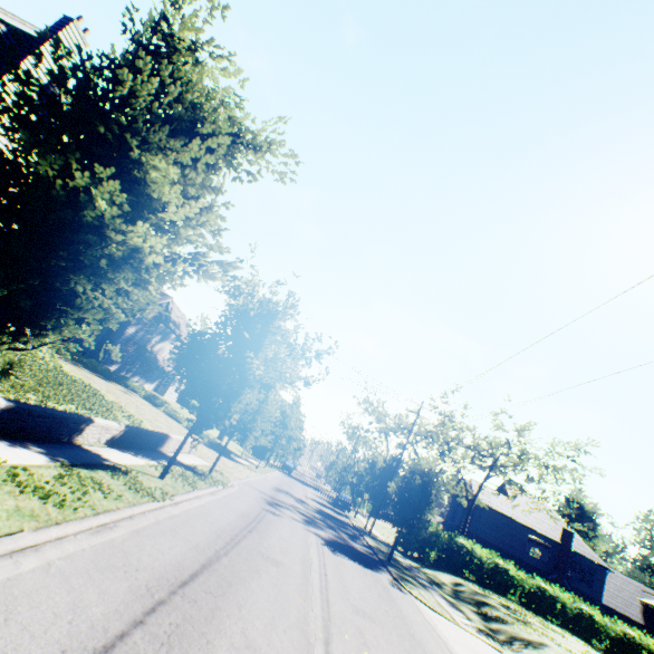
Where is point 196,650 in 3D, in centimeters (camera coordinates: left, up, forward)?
(166, -413, 449)

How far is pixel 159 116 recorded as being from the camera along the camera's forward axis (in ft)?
12.5

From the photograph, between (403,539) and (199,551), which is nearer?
(199,551)

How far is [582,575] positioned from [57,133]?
212ft

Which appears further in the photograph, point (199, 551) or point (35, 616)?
point (199, 551)

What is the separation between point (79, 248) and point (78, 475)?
20.9ft

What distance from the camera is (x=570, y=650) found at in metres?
17.1

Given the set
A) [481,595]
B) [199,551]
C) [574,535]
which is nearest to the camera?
[199,551]

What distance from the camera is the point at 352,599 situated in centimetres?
982

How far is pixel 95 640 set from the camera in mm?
3815

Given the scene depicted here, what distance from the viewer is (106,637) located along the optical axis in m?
3.93

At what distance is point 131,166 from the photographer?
13.9 ft

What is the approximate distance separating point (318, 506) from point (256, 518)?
750 inches

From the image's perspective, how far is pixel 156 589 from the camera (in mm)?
5354

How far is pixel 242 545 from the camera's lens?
31.3ft

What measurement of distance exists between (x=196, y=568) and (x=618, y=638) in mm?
39989

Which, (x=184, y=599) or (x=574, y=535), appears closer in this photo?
(x=184, y=599)

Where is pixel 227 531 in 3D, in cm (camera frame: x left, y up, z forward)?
(282, -580, 999)

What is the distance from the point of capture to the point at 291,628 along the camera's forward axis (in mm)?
6335

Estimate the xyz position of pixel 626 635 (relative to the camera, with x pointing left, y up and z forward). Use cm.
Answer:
(-2426, -2502, 2824)

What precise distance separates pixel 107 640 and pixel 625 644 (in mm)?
42368

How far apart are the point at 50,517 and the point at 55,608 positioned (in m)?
2.07

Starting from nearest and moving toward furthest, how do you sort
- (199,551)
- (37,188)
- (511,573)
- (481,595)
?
(37,188) < (199,551) < (481,595) < (511,573)
